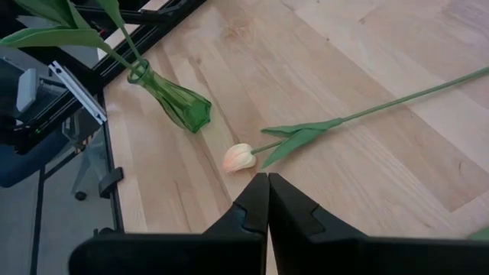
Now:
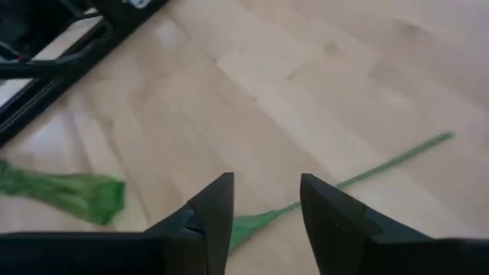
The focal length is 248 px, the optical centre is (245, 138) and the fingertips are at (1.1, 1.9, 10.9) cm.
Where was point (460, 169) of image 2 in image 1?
out of view
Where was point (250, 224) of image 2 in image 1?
[319, 127]
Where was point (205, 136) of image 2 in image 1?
[281, 69]
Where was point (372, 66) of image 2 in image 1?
[445, 7]
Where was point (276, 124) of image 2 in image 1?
[346, 58]
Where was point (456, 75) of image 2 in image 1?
out of view
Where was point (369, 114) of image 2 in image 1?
[435, 48]
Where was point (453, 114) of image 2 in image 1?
out of view
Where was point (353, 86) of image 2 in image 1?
[422, 26]
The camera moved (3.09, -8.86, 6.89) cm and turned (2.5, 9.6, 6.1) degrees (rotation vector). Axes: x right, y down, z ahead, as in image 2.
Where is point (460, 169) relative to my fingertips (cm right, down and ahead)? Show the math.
In image 1: out of view, so can't triangulate
Depth ~ 21.2 cm
Right of the camera ~ 18.6 cm
Down from the camera ~ 2.6 cm
Offset = (right, down, depth) - fingertips = (18.6, 2.6, 21.2) - (1.1, 1.9, 10.9) = (17.5, 0.7, 10.3) cm
Between the fingers? no
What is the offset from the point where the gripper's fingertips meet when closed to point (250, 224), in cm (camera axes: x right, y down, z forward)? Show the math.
In image 1: (319, 127)
Lens distortion: small
Corrected for the turn = (319, 127) rotated by (-2.5, -9.6, -6.1) degrees = (275, 133)
Shift in y = 133 - 224 = -91 px
Pixels from centre = 133 - 138 = -5 px
Depth = (focal length * move down - pixels from centre * move ahead) / shift = (248 * (-8.86) - (-5) * 6.89) / (-91) = (-2197.28 - (-34.45)) / (-91) = -2162.83 / (-91) = 23.8 cm
Right of the camera = (x - centre x) * depth / focal length = (250 - 245) * 23.8 / 248 = 0.5 cm
Down from the camera = (y - centre y) * depth / focal length = (224 - 138) * 23.8 / 248 = 8.3 cm
Offset = (right, down, depth) - fingertips = (0.5, 8.3, 23.8) - (1.1, 1.9, 10.9) = (-0.6, 6.4, 12.9) cm
Between the fingers? no
